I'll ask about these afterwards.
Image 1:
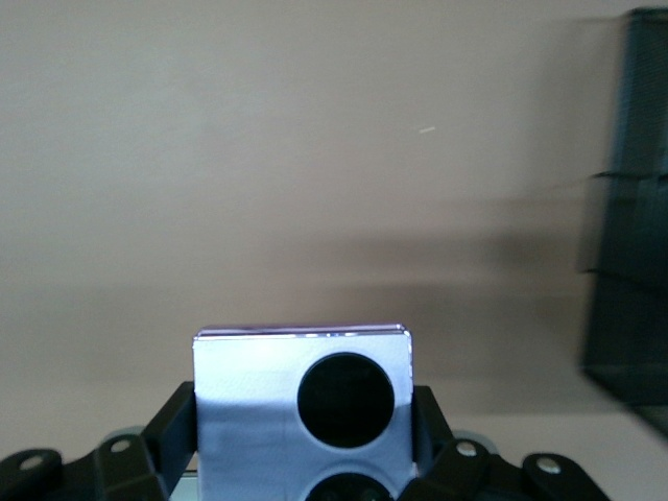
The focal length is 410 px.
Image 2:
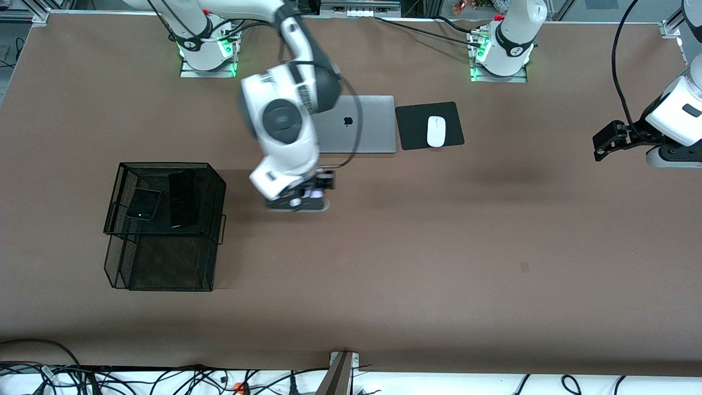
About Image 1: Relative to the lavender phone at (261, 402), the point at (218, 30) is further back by 0.194 meters.
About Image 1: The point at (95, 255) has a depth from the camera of 0.364 meters.
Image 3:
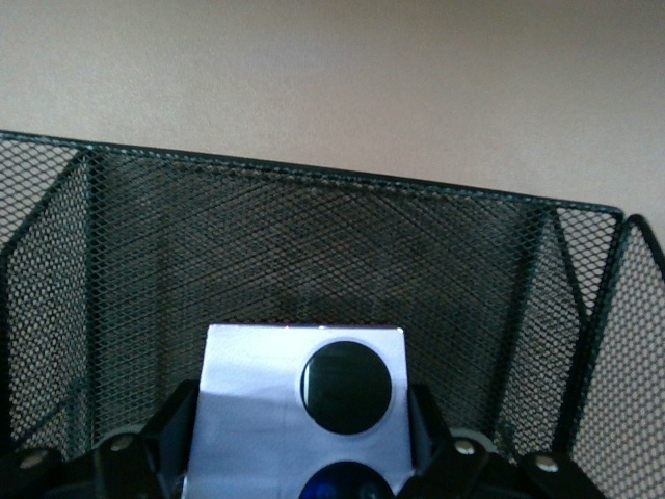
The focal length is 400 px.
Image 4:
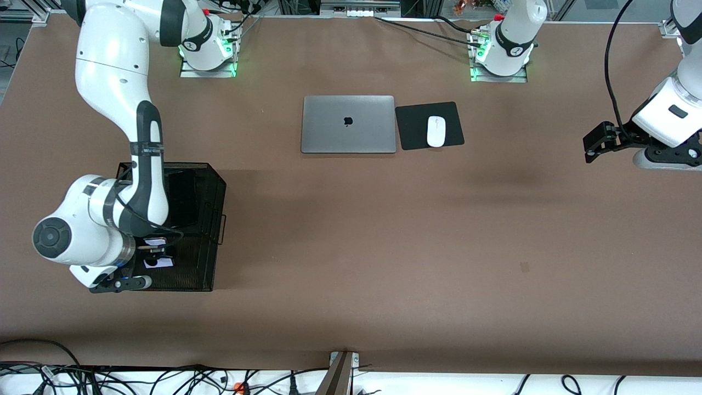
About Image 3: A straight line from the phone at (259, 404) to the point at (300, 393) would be 0.015 meters long.
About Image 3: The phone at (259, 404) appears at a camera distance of 0.138 meters.
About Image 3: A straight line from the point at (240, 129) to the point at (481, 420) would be 0.219 meters long.
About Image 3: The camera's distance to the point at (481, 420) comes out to 0.242 meters.
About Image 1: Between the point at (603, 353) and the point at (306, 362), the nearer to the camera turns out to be the point at (306, 362).
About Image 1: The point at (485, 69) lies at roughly 0.344 meters from the camera.
